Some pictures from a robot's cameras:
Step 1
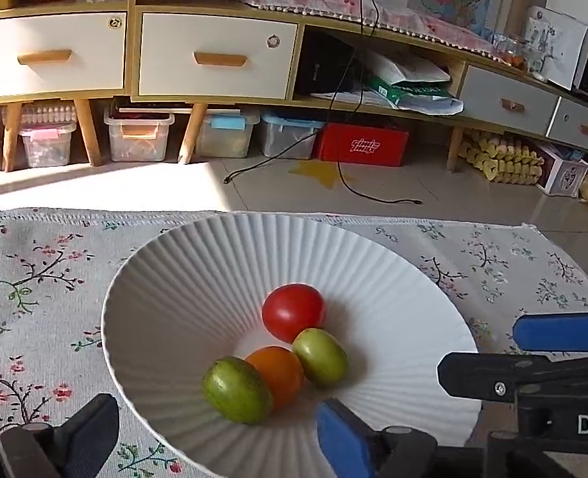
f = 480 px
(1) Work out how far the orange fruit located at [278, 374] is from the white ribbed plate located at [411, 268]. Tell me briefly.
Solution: It's about 0.135 m.
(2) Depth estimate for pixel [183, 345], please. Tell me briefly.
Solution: 0.249 m, roughly.
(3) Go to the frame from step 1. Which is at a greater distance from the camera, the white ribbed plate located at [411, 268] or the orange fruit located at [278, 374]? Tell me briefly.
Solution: The white ribbed plate is the farther one.
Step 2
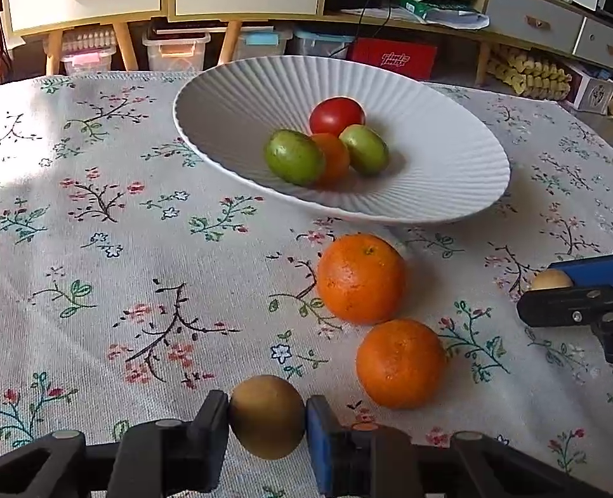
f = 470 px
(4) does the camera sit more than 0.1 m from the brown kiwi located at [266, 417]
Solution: Yes
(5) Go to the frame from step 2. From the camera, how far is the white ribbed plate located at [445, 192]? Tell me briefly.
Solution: 0.269 m, roughly.
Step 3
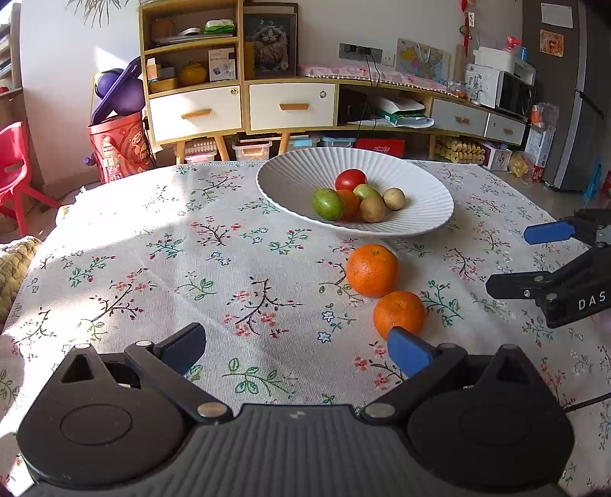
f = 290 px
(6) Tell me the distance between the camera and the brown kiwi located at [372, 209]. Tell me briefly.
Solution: It's about 0.266 m away.
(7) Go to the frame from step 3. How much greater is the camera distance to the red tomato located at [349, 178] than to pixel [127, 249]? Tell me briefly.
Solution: 0.062 m farther.
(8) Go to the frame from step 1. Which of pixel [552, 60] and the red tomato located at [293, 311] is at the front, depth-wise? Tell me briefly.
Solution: The red tomato located at [293, 311] is nearer the lens.
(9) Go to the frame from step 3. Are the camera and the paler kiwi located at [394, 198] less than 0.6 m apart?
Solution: Yes
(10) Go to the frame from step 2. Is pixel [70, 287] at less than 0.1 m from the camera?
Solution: No
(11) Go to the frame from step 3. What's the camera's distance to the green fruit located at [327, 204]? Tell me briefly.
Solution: 0.250 m.
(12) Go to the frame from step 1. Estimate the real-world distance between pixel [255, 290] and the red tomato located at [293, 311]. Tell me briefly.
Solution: About 0.040 m, straight-line.
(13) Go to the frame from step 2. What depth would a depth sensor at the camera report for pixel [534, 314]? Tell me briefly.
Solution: Approximately 0.203 m.
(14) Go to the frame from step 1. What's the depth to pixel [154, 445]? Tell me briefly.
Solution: About 0.215 m from the camera.
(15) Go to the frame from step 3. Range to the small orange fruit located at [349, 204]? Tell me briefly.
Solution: Somewhere near 0.271 m.
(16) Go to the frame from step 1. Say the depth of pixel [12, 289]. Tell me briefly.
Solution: Approximately 0.272 m.
